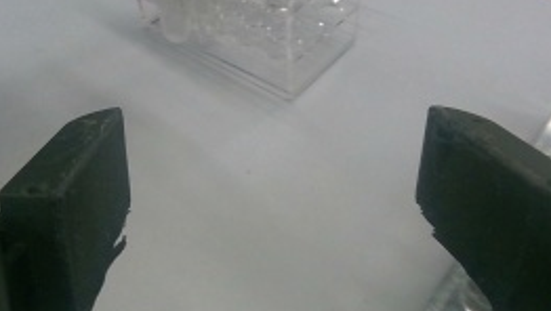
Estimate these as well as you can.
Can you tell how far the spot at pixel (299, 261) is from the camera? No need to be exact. 237 mm.
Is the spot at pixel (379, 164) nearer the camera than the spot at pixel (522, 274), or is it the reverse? The spot at pixel (522, 274).
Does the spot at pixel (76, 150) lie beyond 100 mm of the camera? No.
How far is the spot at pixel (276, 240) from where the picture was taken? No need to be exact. 244 mm.
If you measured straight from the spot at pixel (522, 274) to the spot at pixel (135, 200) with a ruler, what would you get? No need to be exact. 219 mm.
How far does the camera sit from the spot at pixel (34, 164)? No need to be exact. 75 mm.
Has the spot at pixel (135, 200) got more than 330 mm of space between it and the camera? No.
